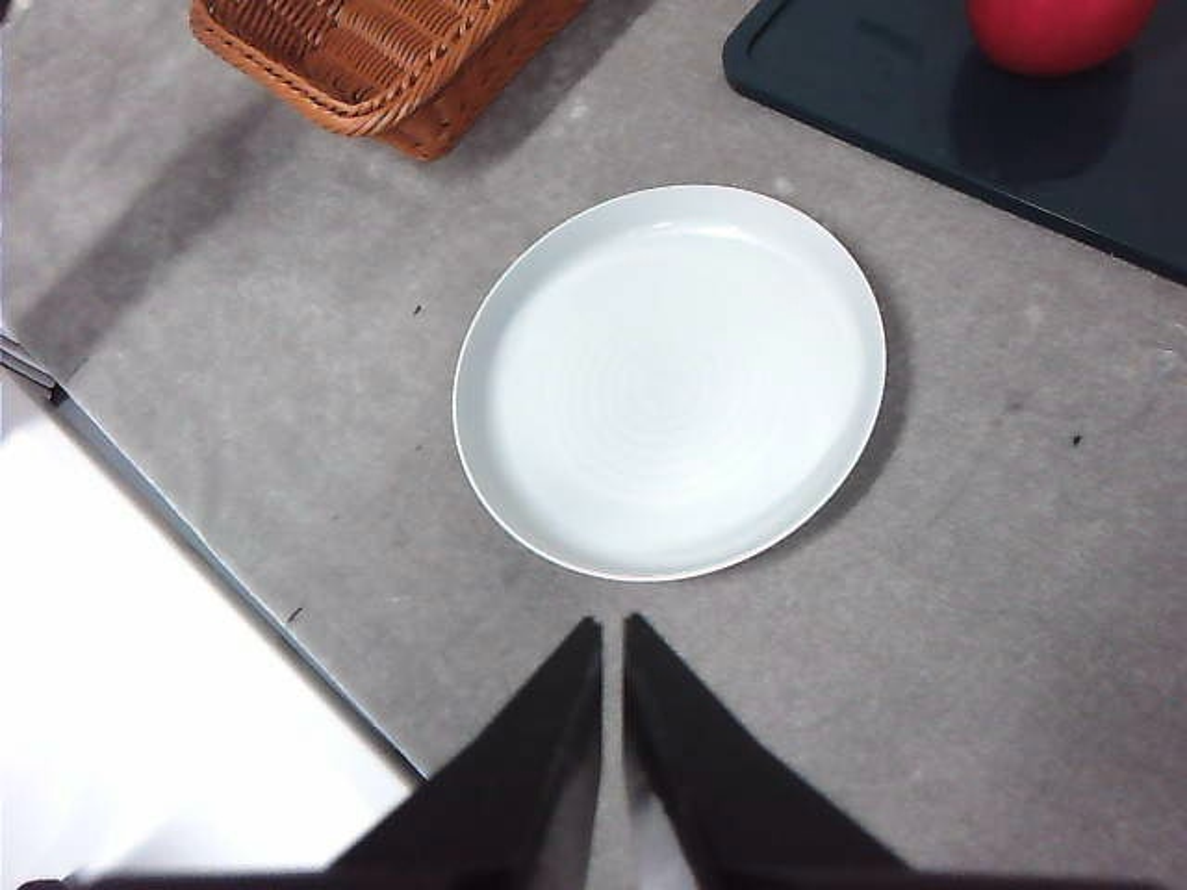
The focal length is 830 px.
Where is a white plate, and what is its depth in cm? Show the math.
Position in the image: (670, 379)
Opposite edges: (455, 382), (881, 382)
Size in pixels = 881 - 455 = 426 px
Actual size ~ 18.4 cm
Depth = focal length * actual size / size in pixels = 830 * 18.4 / 426 = 35.8 cm
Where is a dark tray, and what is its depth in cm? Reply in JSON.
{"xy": [1082, 152], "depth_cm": 35.3}
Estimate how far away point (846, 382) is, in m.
0.34
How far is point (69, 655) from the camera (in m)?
0.40
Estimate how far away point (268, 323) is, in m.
0.45
